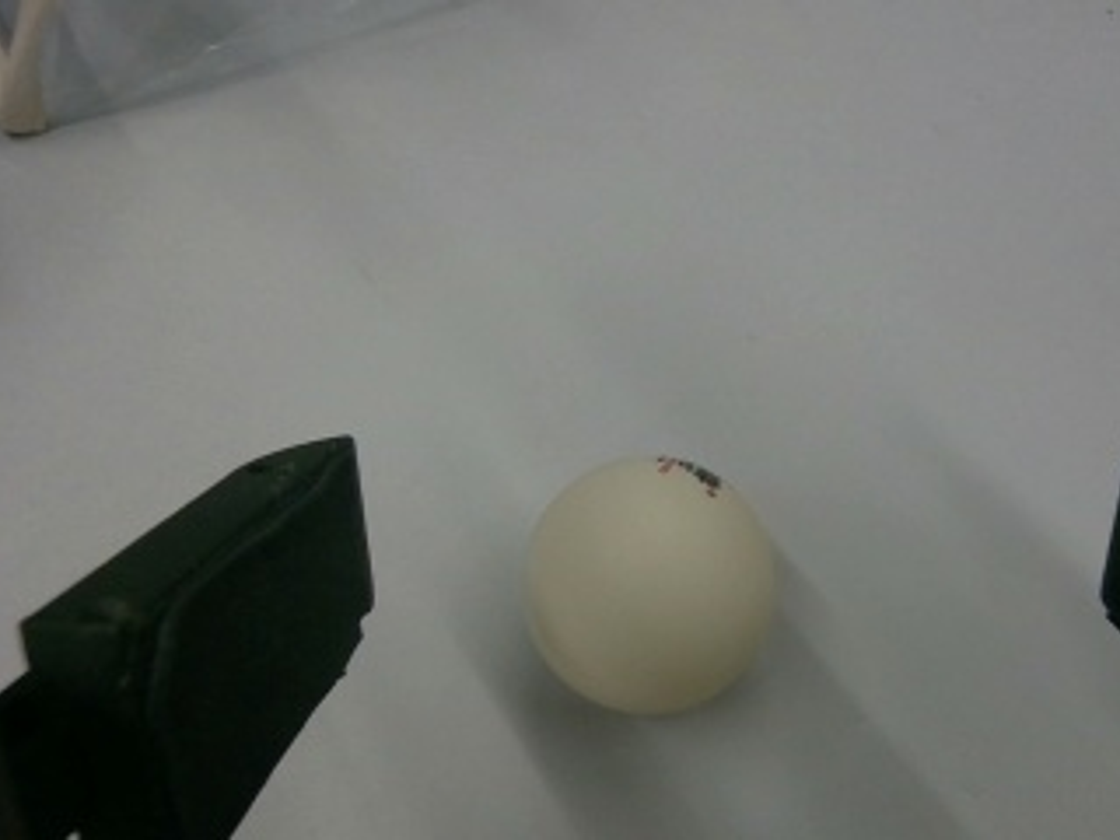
Grasp planning: width of the ball @ (656, 582)?
Around 4 cm.
